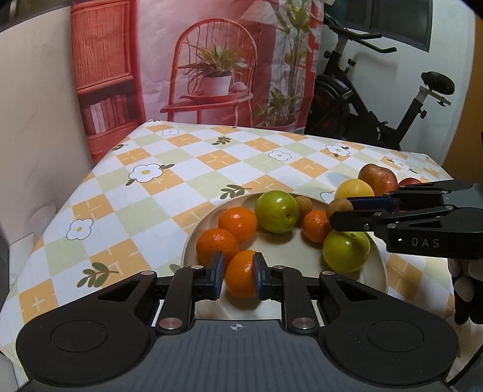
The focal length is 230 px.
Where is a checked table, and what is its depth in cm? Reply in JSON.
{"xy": [211, 157], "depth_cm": 38.6}
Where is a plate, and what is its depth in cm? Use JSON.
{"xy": [379, 271], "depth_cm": 18.6}
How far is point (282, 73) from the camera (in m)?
1.008
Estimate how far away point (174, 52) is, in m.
0.625
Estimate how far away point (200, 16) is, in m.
0.590
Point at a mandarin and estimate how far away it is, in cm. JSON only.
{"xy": [240, 276], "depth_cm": 16.4}
